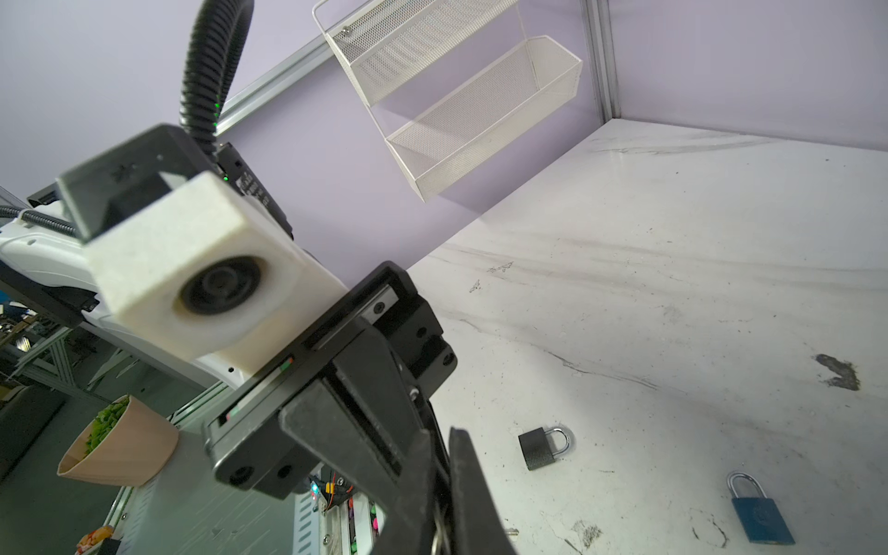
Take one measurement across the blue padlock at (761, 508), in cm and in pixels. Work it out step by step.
Real size ≈ 2.7 cm
Endpoints: (740, 520), (774, 502)
Size in the image = √((774 - 740)² + (520 - 502)²) = 38 px
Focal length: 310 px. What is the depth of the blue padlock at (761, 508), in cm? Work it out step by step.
Distance = focal length × real size / size in the image = 310 × 2.7 / 38 = 22.0 cm
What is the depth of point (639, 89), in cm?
64.3
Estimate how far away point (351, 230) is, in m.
0.648
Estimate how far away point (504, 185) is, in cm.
72.7
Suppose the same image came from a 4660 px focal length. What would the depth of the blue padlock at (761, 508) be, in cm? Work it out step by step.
Distance = focal length × real size / size in the image = 4660 × 2.7 / 38 = 331.1 cm
